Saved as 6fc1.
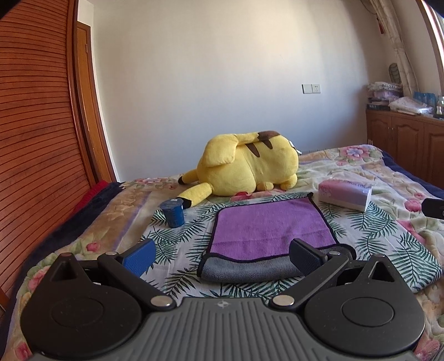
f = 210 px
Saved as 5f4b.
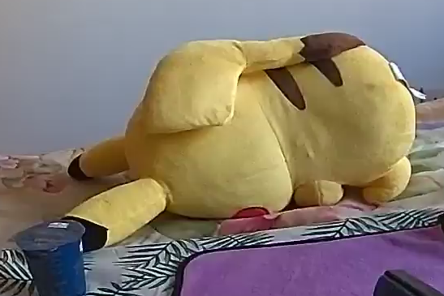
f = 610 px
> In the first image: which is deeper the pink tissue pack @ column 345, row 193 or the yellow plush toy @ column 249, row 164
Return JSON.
{"value": "yellow plush toy"}
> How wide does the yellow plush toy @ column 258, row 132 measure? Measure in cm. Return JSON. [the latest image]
{"value_cm": 21.5}
